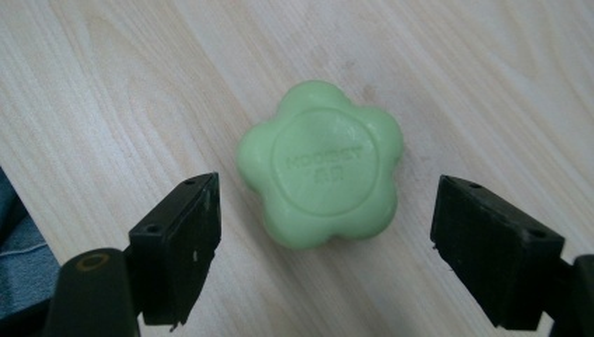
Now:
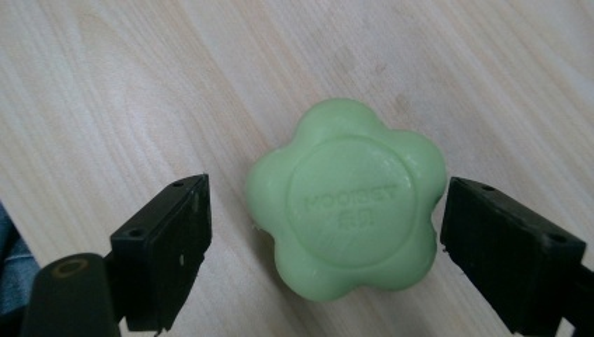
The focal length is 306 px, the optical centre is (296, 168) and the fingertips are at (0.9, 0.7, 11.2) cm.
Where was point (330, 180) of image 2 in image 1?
[307, 143]
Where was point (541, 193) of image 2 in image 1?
[487, 166]
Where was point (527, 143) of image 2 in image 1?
[474, 125]
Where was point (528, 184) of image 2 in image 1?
[477, 159]
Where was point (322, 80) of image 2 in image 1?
[301, 73]
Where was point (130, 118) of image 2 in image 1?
[133, 107]
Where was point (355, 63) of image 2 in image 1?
[328, 60]
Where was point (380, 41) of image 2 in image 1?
[349, 41]
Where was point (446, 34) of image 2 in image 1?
[403, 36]
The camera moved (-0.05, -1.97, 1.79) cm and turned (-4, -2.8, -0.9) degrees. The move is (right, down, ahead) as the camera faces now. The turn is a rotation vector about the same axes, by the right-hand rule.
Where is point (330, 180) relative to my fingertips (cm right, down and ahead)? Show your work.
In image 1: (307, 143)
Lens distortion: small
Corrected for the turn = (307, 143) rotated by (4, 2.8, 0.9) degrees = (323, 122)
Shift in y = 122 − 180 = -58 px
Pixels from centre = 122 − 168 = -46 px
Depth = (focal length × move down − pixels from centre × move ahead) / shift = (306 × (-1.97) − (-46) × 1.79) / (-58) = (-602.82 − (-82.34)) / (-58) = -520.48 / (-58) = 9.0 cm
Right of the camera = (x − centre x) × depth / focal length = (330 − 296) × 9.0 / 306 = 1.0 cm
Down from the camera = (y − centre y) × depth / focal length = (180 − 168) × 9.0 / 306 = 0.4 cm
Offset = (right, down, depth) − fingertips = (1.0, 0.4, 9.0) − (0.9, 0.7, 11.2) = (0.1, -0.3, -2.2) cm
Is that point where the fingertips would close? yes
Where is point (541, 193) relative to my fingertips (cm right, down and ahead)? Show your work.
In image 1: (487, 166)
Lens distortion: small
Corrected for the turn = (487, 166) rotated by (4, 2.8, 0.9) degrees = (509, 147)
Shift in y = 147 − 193 = -46 px
Pixels from centre = 147 − 168 = -21 px
Depth = (focal length × move down − pixels from centre × move ahead) / shift = (306 × (-1.97) − (-21) × 1.79) / (-46) = (-602.82 − (-37.59)) / (-46) = -565.23 / (-46) = 12.3 cm
Right of the camera ≈ 10.0 cm
Down from the camera ≈ 1.0 cm
Offset = (right, down, depth) − fingertips = (10.0, 1.0, 12.3) − (0.9, 0.7, 11.2) = (9.1, 0.3, 1.1) cm
Is that point where the fingertips would close? no
